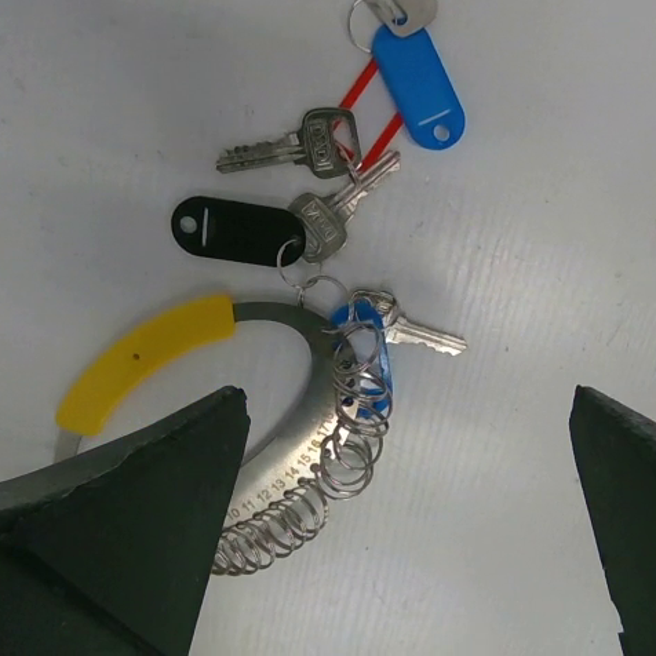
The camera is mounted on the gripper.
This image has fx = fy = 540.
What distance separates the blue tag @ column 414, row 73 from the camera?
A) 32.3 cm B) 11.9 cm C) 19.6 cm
C

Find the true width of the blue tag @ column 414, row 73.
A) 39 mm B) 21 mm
B

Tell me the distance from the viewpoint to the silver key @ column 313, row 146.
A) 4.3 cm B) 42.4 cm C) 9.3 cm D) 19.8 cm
D

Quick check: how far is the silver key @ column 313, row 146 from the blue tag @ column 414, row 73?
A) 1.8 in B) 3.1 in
A

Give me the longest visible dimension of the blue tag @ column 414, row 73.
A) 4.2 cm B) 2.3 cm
A

